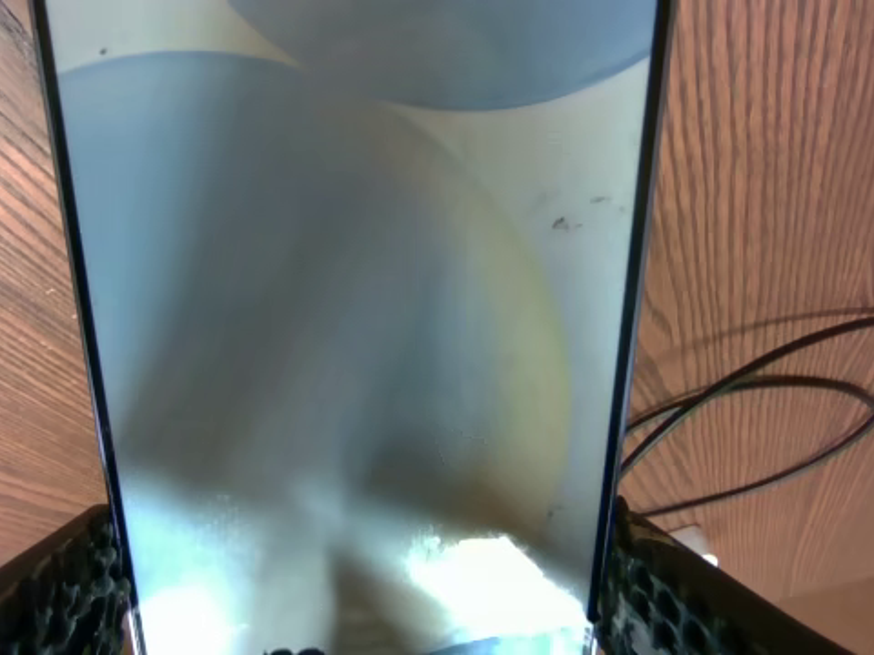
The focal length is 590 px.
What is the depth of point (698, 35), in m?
0.155
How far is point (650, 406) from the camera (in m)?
0.303
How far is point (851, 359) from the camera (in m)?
0.297
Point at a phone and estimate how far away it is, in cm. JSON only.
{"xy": [354, 166], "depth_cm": 6.9}
